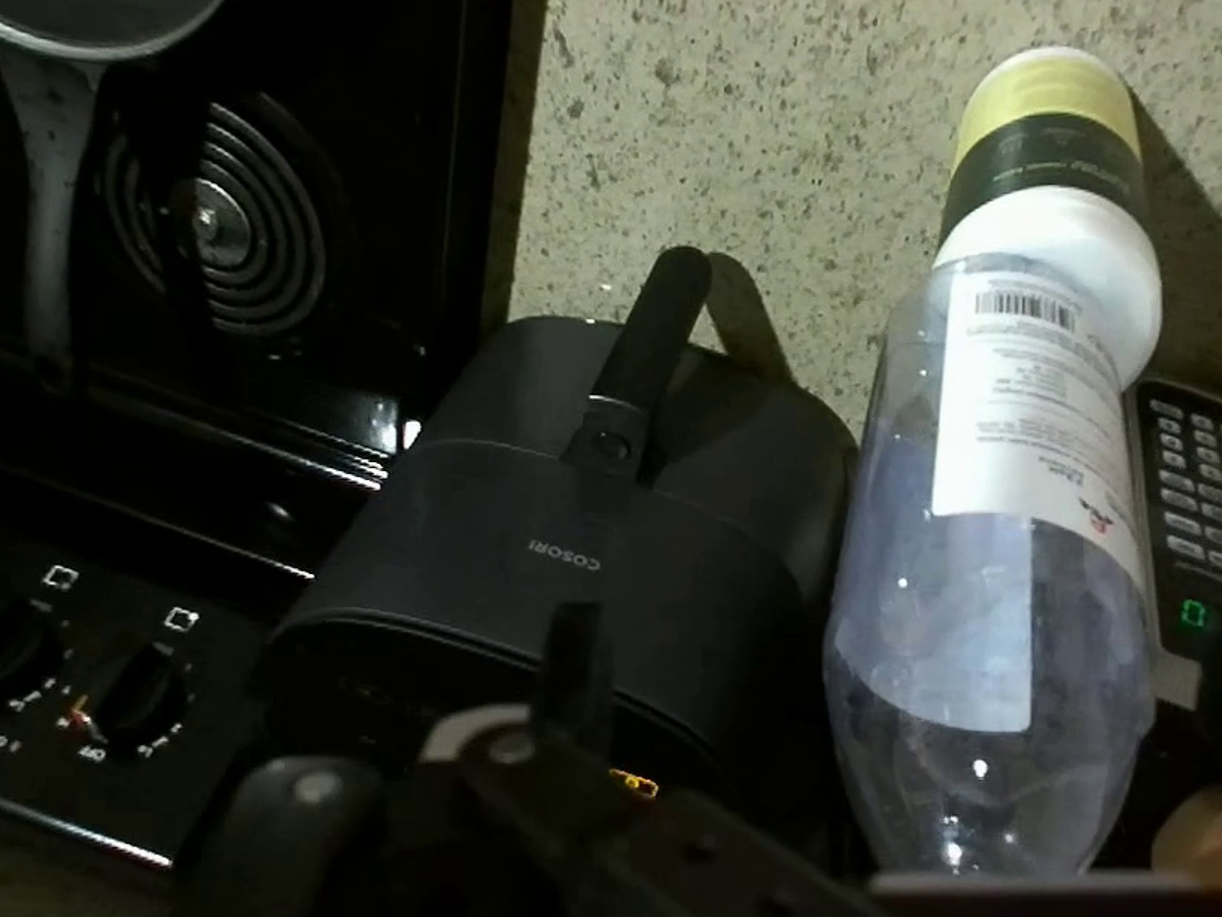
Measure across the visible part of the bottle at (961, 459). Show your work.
True span ≈ 7.3 cm
Opposite edges: (862, 458), (1129, 463)
Span in the image = √((1129 - 862)² + (463 - 458)²) = 267 px
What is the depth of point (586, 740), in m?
0.129
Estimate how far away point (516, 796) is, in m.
0.107
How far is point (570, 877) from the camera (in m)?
0.097
